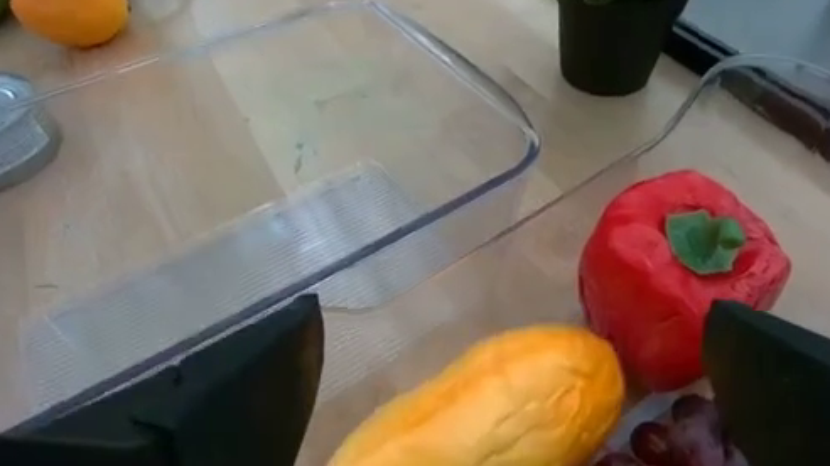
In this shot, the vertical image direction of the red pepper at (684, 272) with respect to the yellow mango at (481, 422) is up.
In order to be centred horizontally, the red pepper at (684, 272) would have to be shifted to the left.
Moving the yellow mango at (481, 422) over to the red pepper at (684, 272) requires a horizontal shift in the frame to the right.
